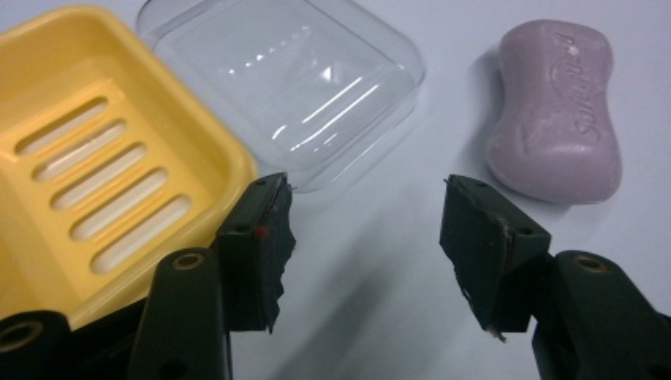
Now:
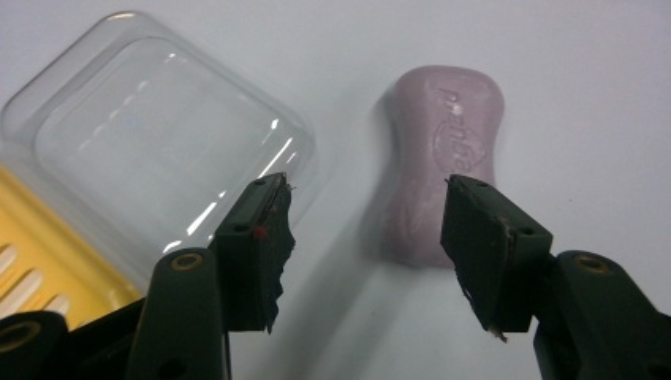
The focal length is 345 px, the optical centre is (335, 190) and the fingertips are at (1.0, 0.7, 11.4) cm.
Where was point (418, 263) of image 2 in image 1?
[527, 186]
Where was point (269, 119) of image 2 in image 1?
[373, 58]
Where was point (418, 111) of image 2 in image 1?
[534, 50]
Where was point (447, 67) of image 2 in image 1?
[560, 21]
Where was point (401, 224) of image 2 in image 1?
[515, 140]
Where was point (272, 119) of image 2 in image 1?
[376, 59]
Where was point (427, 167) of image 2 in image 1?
[544, 93]
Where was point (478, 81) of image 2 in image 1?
[593, 32]
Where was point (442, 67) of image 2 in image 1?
[555, 21]
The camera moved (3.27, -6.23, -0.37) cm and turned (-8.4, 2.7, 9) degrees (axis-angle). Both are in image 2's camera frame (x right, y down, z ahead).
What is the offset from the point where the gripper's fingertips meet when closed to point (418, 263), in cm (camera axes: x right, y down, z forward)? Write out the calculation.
Match in image 1: (527, 186)
Lens distortion: small
Without the rotation = (527, 186) rotated by (8.4, -2.7, -9) degrees = (503, 107)
Shift in y = 107 - 263 = -156 px
Pixels from centre = 107 - 190 = -83 px
Depth = (focal length * move down - pixels from centre * move ahead) / shift = (345 * (-6.23) - (-83) * (-0.37)) / (-156) = (-2149.35 - 30.71) / (-156) = -2180.06 / (-156) = 14.0 cm
Right of the camera = (x - centre x) * depth / focal length = (418 - 335) * 14.0 / 345 = 3.4 cm
Down from the camera = (y - centre y) * depth / focal length = (263 - 190) * 14.0 / 345 = 3.0 cm
From the fingertips = (right, down, depth) - fingertips = (3.4, 3.0, 14.0) - (1.0, 0.7, 11.4) = (2.4, 2.3, 2.6) cm
Between the fingers? no
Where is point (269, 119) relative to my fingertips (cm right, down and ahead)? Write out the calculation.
Match in image 1: (373, 58)
Lens distortion: small
Without the rotation = (373, 58) rotated by (8.4, -2.7, -9) degrees = (332, -7)
Shift in y = -7 - 119 = -126 px
Pixels from centre = -7 - 190 = -197 px
Depth = (focal length * move down - pixels from centre * move ahead) / shift = (345 * (-6.23) - (-197) * (-0.37)) / (-126) = (-2149.35 - 72.89) / (-126) = -2222.24 / (-126) = 17.6 cm
Right of the camera = (x - centre x) * depth / focal length = (269 - 335) * 17.6 / 345 = -3.4 cm
Down from the camera = (y - centre y) * depth / focal length = (119 - 190) * 17.6 / 345 = -3.6 cm
From the fingertips = (right, down, depth) - fingertips = (-3.4, -3.6, 17.6) - (1.0, 0.7, 11.4) = (-4.4, -4.3, 6.2) cm
Between the fingers? no
